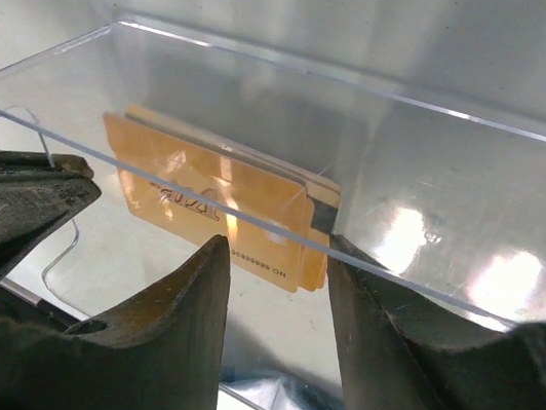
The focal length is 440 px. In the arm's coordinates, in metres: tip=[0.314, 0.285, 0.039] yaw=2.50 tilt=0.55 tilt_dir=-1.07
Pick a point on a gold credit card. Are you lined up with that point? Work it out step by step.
Gold credit card: pixel (252, 183)
Going straight down, the gripper lands at: (282, 238)
Error right in the image ≈ -0.013 m
Error up in the image ≈ 0.017 m
Image right, in the arm's axes = (cos(yaw), sin(yaw)) = (cos(2.50), sin(2.50)) = (-0.801, 0.598)
Image up, in the arm's axes = (-sin(yaw), cos(yaw)) = (-0.598, -0.801)
Move = error right × image right + error up × image up = -0.013 × (-0.801, 0.598) + 0.017 × (-0.598, -0.801) = (0.000, -0.021) m
Target = tip + move = (0.314, 0.285) + (0.000, -0.021) = (0.314, 0.264) m
Distance to move = √(0.000² + (-0.021)²) = 0.021 m
Lined up (within 0.02 m)? 0.021 ≥ 0.02, so no
